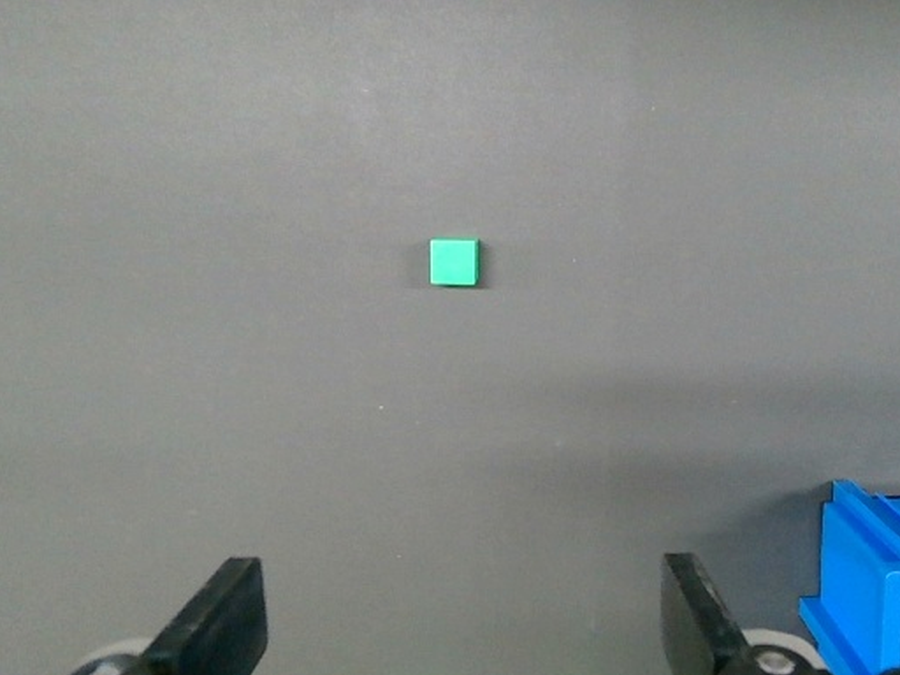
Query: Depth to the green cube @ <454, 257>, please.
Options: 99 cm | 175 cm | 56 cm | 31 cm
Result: 56 cm
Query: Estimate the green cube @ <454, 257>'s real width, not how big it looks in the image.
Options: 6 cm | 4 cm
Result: 4 cm
